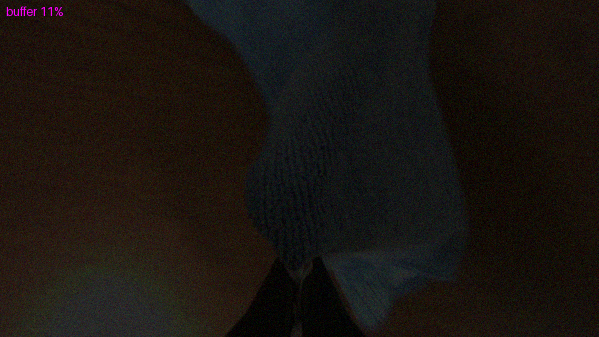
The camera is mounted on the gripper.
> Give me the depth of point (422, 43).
about 0.218 metres
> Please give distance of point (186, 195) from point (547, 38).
about 0.311 metres
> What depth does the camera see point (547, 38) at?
about 0.251 metres
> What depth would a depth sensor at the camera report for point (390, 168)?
about 0.200 metres
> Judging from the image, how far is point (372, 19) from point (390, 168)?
about 0.100 metres
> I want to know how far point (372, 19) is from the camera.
about 0.202 metres
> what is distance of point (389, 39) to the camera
about 0.206 metres
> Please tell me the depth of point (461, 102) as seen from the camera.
about 0.231 metres
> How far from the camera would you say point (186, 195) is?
about 0.189 metres
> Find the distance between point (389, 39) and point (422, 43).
about 0.030 metres
